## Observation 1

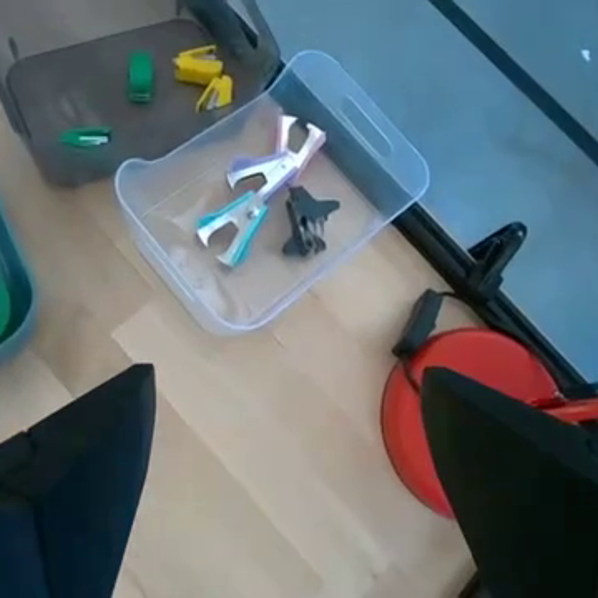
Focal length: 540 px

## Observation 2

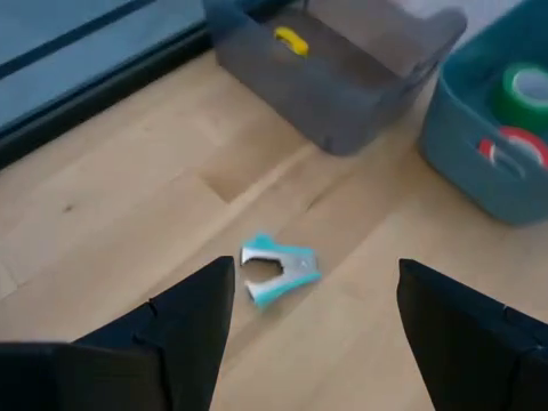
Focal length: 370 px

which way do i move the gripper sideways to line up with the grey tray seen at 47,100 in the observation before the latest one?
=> left
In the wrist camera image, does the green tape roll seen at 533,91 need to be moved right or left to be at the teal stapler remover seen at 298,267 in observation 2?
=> left
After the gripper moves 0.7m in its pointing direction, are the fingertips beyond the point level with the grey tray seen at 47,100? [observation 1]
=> yes
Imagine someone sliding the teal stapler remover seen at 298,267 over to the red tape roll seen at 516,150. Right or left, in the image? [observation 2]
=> right
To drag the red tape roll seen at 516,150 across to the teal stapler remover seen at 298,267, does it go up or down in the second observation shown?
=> down
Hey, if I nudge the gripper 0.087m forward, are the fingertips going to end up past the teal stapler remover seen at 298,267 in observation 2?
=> no
